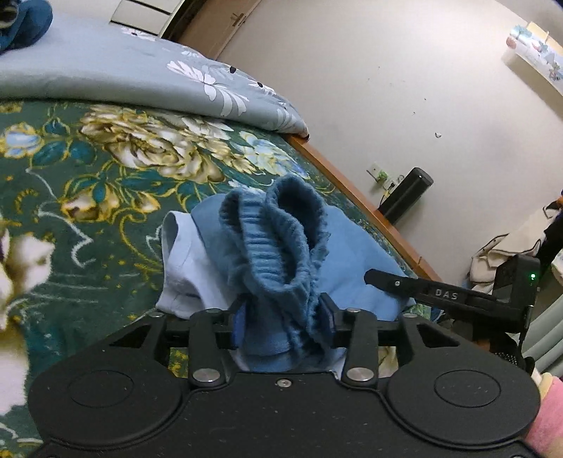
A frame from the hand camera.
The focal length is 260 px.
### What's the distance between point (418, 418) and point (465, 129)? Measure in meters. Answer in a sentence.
The distance is about 1.90 meters.

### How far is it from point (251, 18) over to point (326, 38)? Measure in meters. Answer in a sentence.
It's about 1.03 meters.

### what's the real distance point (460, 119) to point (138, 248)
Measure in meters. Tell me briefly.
About 1.91 meters.

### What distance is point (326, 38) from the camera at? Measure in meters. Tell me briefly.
About 1.76 meters.

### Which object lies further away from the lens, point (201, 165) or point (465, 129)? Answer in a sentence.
I'd go with point (465, 129).

